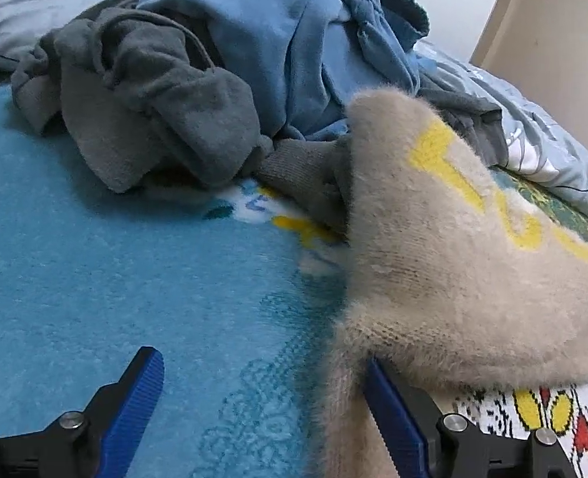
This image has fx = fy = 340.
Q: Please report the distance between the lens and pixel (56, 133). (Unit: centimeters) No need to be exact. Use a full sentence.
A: Relative to the camera, pixel (56, 133) sits at a depth of 20 centimeters.
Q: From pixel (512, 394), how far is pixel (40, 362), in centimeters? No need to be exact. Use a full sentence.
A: From pixel (512, 394) to pixel (40, 362) it is 22 centimeters.
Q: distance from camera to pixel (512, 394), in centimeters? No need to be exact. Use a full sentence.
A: In camera coordinates, pixel (512, 394) has a depth of 14 centimeters.
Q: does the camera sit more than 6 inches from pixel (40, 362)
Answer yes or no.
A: no
